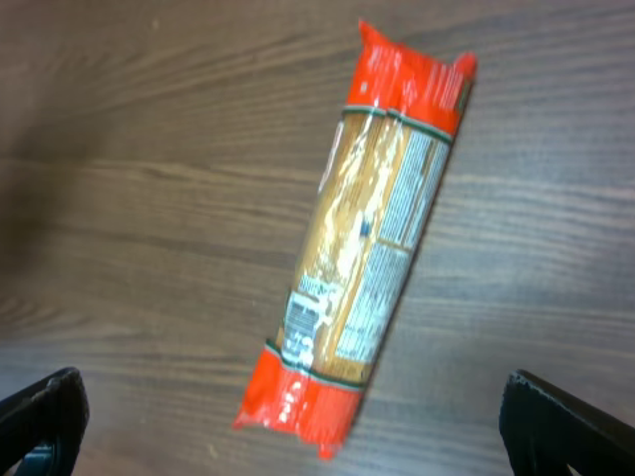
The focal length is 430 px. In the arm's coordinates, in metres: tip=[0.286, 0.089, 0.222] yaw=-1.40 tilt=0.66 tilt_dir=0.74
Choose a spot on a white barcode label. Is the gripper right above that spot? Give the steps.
White barcode label: pixel (388, 265)
Spot straight below the gripper: (418, 318)
Gap right in the image ≈ -0.015 m
Gap up in the image ≈ 0.037 m
Image right, in the arm's axes = (cos(yaw), sin(yaw)) = (cos(-1.40), sin(-1.40)) = (0.170, -0.985)
Image up, in the arm's axes = (-sin(yaw), cos(yaw)) = (0.985, 0.170)
Move = gap right × image right + gap up × image up = -0.015 × (0.170, -0.985) + 0.037 × (0.985, 0.170) = (0.034, 0.021) m
Goal = tip + move = (0.286, 0.089) + (0.034, 0.021) = (0.320, 0.110) m
Distance to move = √(0.034² + 0.021²) = 0.040 m
Lined up (within 0.02 m)? 0.040 ≥ 0.02, so no
